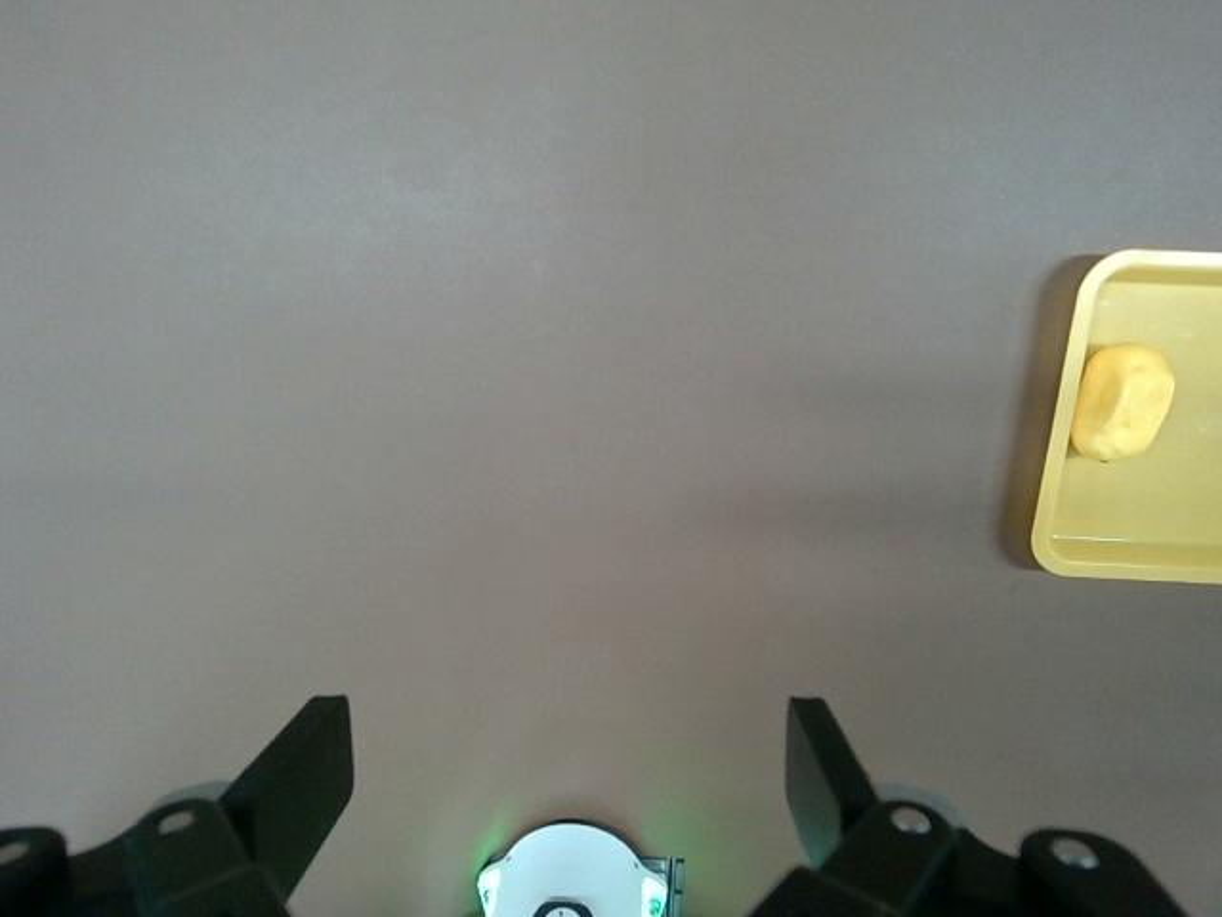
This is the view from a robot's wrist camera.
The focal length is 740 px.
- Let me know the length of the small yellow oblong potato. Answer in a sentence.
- Based on the photo, the length of the small yellow oblong potato is estimated at 90mm.
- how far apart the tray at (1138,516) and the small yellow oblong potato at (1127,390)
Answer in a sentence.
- The segment joining the tray at (1138,516) and the small yellow oblong potato at (1127,390) has a length of 126mm.
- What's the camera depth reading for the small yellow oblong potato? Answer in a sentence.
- Measured from the camera, the small yellow oblong potato is 557mm away.
